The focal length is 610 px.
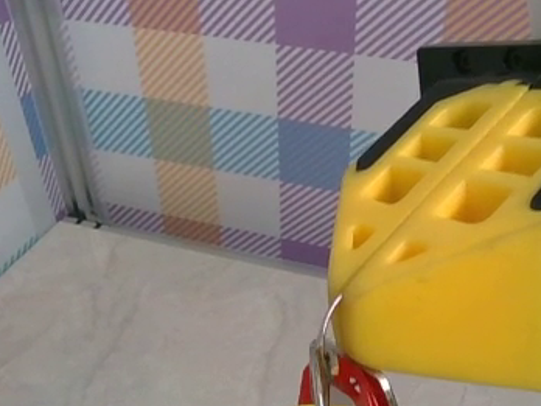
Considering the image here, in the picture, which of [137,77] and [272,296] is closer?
[272,296]

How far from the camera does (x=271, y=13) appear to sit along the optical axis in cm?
64.7

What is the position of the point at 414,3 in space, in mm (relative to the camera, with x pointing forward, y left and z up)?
(587, -141, 194)

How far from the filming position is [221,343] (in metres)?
0.65

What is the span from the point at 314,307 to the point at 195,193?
0.24 metres

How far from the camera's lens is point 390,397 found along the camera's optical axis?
0.354 ft

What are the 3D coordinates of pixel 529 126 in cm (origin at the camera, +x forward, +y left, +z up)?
(11.6, -5.1, 1.5)

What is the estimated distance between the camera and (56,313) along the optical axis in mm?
696

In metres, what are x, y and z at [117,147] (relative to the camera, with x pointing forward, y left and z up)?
(0.831, 0.201, 0.074)

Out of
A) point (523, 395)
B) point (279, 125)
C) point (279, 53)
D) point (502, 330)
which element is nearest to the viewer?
point (502, 330)

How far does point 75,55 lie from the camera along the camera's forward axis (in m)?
0.77

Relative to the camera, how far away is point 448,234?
9.9 centimetres

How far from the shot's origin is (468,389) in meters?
0.58

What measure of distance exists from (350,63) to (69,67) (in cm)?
35.9

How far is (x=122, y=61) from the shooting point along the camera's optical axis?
752 millimetres

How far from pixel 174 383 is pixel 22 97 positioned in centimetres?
40.2

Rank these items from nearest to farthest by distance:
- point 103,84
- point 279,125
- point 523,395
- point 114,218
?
point 523,395 < point 279,125 < point 103,84 < point 114,218

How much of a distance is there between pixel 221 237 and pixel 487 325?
30.01 inches

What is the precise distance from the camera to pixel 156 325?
2.205 feet

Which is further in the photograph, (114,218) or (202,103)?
(114,218)

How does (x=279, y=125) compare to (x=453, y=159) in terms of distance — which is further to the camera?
(x=279, y=125)

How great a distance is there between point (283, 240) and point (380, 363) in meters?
0.71

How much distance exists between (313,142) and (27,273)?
375 mm
